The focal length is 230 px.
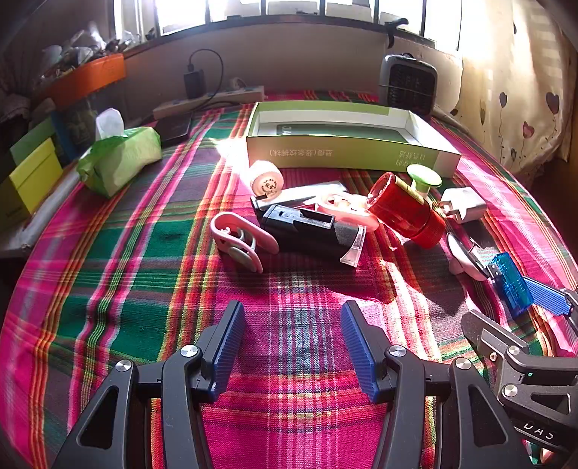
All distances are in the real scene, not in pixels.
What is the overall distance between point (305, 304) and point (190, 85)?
51.0 cm

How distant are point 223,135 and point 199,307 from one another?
24.8 cm

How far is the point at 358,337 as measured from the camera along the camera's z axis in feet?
0.28

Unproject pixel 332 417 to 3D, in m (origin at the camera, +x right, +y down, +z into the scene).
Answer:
(0.020, 0.085, 0.082)

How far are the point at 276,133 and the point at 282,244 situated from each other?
197 mm

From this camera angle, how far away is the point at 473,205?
0.16 meters

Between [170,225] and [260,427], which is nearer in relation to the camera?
[260,427]

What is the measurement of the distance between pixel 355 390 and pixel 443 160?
0.24 m

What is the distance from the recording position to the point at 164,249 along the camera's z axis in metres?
0.16

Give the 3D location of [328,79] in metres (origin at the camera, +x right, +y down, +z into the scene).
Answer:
(0.097, -0.394, 0.487)

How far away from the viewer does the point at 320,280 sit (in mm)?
137

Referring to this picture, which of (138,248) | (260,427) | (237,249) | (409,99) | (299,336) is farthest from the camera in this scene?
(409,99)

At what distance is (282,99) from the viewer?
44.2cm

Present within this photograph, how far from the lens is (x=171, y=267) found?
0.477 ft

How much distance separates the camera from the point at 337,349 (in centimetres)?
10.7

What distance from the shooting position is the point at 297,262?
0.482 feet

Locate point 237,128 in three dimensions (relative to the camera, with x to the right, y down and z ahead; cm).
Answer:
(-7.5, -15.8, 31.2)

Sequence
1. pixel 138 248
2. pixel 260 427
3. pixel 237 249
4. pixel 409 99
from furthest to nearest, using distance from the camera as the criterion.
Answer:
pixel 409 99 → pixel 138 248 → pixel 237 249 → pixel 260 427

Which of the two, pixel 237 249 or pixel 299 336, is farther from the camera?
pixel 237 249

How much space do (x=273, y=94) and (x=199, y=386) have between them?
560mm

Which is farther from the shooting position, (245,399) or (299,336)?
(299,336)

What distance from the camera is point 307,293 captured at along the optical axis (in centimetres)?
13.1

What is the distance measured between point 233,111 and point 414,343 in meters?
0.43
